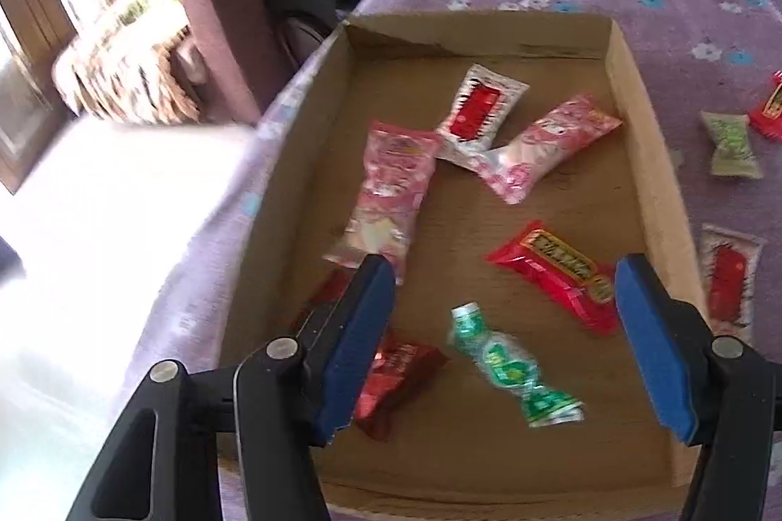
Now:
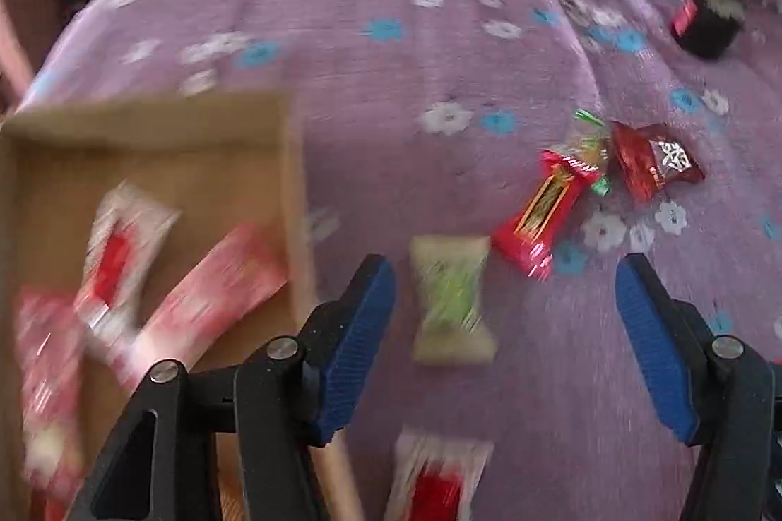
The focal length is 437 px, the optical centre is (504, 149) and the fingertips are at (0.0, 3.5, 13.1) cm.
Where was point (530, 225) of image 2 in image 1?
[772, 108]
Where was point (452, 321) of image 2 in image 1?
[734, 152]
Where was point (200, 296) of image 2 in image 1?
[558, 125]
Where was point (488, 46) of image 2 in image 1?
[723, 15]
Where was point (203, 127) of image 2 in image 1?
[544, 36]
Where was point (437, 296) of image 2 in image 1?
[722, 137]
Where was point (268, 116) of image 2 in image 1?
[602, 29]
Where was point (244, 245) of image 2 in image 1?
[587, 103]
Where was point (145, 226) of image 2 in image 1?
[502, 89]
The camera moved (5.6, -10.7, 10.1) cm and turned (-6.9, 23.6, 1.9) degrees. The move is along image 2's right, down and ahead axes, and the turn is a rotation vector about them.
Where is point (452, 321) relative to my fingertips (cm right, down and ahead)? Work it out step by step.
Same point in image 1: (734, 152)
Lens distortion: significant, but it mostly cancels in the depth
With the camera's turn undone = (734, 152) rotated by (6.9, -23.6, -1.9) degrees = (536, 97)
Parallax in y = 97 - 321 = -224 px
Pixels from centre = 97 - 149 = -52 px
Depth = (focal length * move down - pixels from centre * move ahead) / parallax = (437 * (-10.7) - (-52) * 10.1) / (-224) = (-4675.9 - (-525.2)) / (-224) = -4150.7 / (-224) = 18.5 cm
Right of the camera ≈ -2.3 cm
Down from the camera ≈ 7.8 cm
From the fingertips = (right, down, depth) - fingertips = (-2.3, 7.8, 18.5) - (0.0, 3.5, 13.1) = (-2.3, 4.3, 5.4) cm
Between the fingers? no
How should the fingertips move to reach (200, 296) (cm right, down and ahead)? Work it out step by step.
Same point in image 1: (558, 125)
Lens distortion: too large to triangulate
Estimated depth ≈ 14.4 cm
Right of the camera ≈ -12.8 cm
Down from the camera ≈ 6.2 cm
From the fingertips = (right, down, depth) - fingertips = (-12.8, 6.2, 14.4) - (0.0, 3.5, 13.1) = (-12.8, 2.7, 1.3) cm
Between the fingers? no
